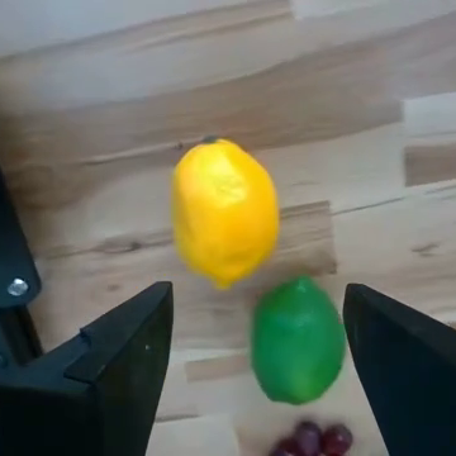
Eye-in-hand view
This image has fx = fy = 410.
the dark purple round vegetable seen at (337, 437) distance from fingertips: 0.197 metres
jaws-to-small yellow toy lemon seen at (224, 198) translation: 0.012 metres to the left / 0.009 metres up / 0.071 metres forward
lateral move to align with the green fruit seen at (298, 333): 0.023 metres to the right
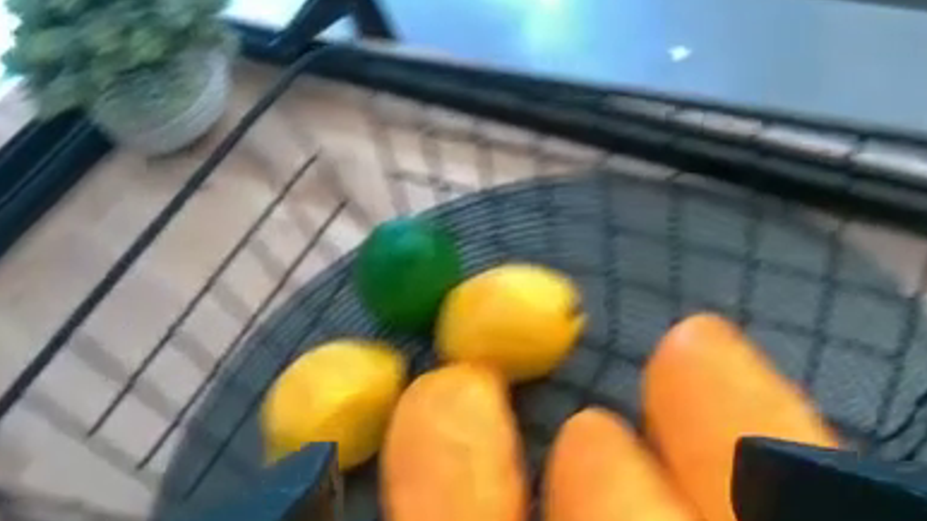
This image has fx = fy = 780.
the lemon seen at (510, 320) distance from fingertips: 0.223 metres
